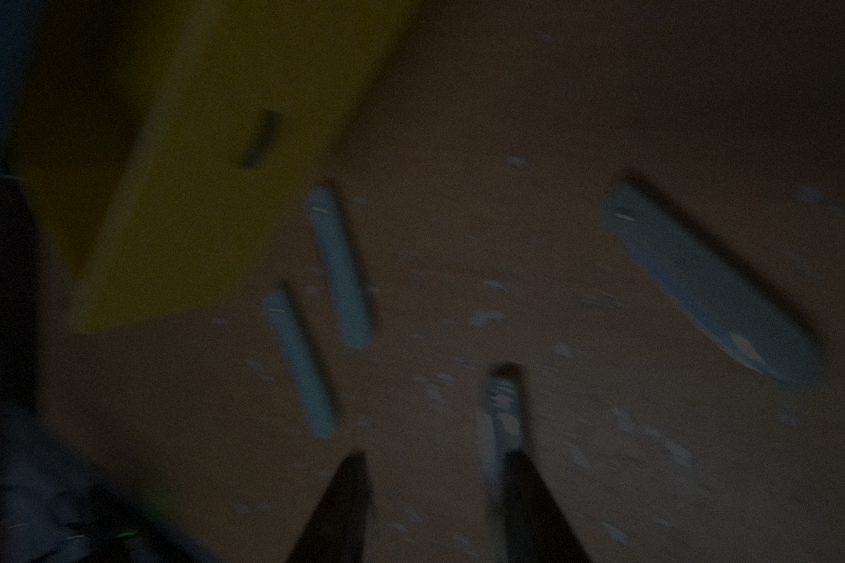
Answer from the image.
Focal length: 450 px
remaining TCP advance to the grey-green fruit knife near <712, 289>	9.1 centimeters
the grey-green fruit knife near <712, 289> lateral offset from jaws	Right: 11.7 centimeters
